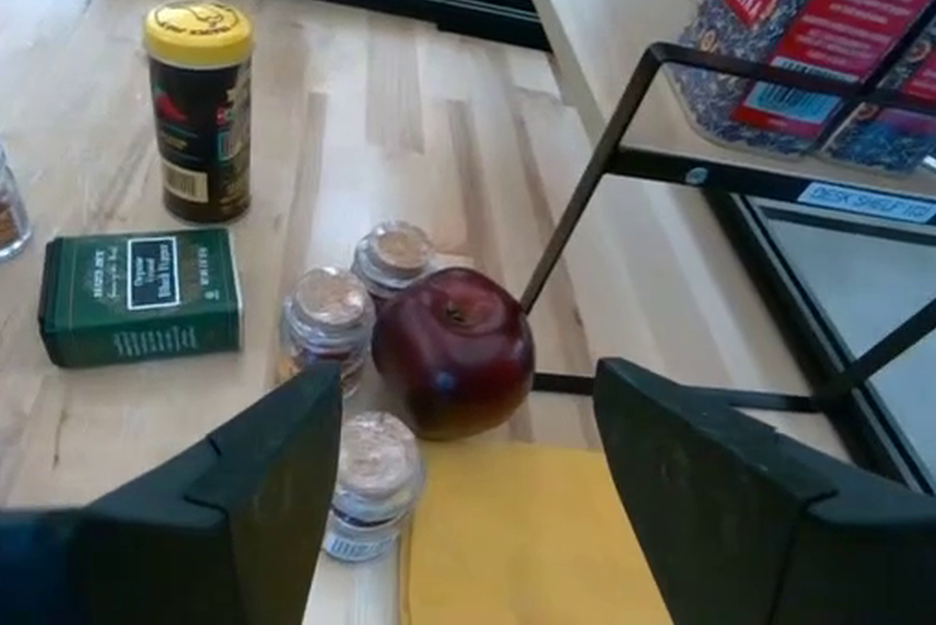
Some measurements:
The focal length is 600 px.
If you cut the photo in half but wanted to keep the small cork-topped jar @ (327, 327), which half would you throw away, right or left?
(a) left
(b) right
(b)
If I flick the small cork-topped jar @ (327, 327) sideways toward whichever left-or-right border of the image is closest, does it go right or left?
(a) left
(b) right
(a)
